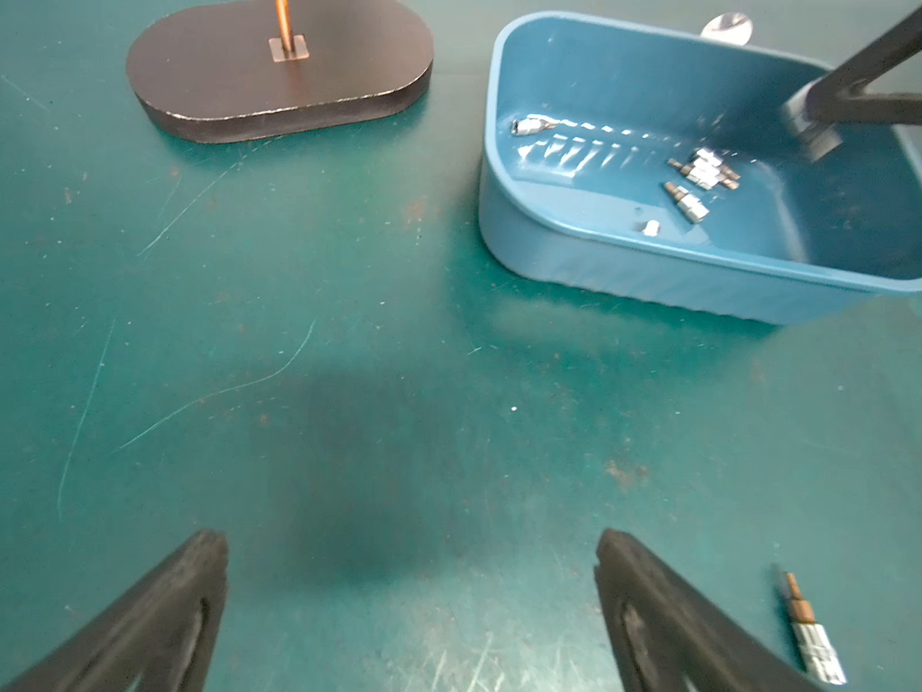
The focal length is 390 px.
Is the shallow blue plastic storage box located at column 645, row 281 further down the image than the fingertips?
No.
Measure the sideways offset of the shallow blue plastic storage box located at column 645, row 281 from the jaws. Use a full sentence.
The horizontal offset in the image from the tool tip to the shallow blue plastic storage box is 12.3 cm to the right.
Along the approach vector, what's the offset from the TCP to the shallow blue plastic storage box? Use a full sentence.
The axial distance from the jaws to the shallow blue plastic storage box is 13.4 cm.
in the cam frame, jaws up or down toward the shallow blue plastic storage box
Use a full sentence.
To point right at the shallow blue plastic storage box, the image-frame shift for the gripper is up.
